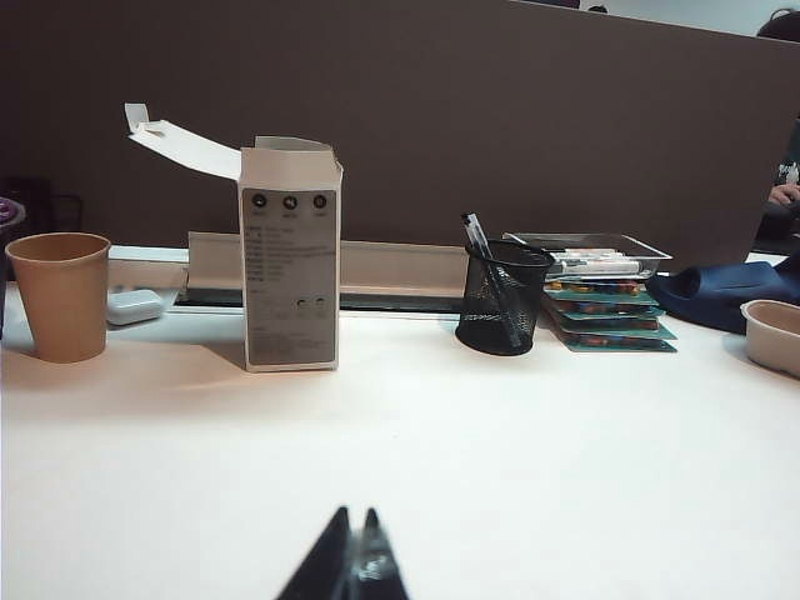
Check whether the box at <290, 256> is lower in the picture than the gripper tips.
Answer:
No.
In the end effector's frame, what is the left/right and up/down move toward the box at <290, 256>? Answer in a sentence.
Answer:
Aligning the claw with the box at <290, 256> in the tool frame takes 3.6 inches to the left and 4.4 inches down.
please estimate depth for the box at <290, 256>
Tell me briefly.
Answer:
Close to 18.1 inches.
